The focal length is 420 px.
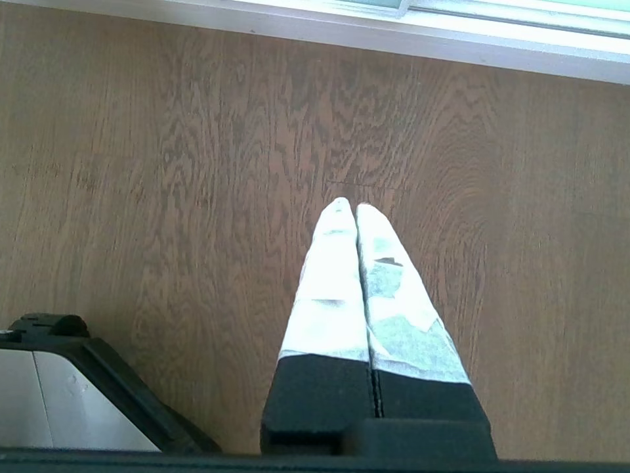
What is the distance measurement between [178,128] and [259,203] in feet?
0.558

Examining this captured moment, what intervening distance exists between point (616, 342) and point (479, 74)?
471 mm

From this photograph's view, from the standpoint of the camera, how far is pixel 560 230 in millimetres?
662

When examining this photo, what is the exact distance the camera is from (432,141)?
0.660m

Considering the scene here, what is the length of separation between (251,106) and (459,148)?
32.8 cm

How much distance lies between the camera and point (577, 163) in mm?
668

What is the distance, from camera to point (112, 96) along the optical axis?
0.647m

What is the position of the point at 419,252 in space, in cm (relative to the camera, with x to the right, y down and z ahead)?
(15.9, 2.5, 65.0)

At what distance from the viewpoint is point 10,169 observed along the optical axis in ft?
2.083

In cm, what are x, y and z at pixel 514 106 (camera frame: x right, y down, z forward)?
(31.5, -20.6, 66.8)

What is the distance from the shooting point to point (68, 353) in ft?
1.234

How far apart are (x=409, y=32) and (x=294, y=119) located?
0.211 meters

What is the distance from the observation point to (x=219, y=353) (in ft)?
2.066

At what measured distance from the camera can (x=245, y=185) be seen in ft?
2.120

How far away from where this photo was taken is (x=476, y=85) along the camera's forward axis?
2.188 feet

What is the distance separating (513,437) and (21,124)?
0.888m

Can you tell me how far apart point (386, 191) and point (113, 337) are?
1.524 ft

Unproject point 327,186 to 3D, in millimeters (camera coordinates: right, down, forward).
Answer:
(18, -76, 651)
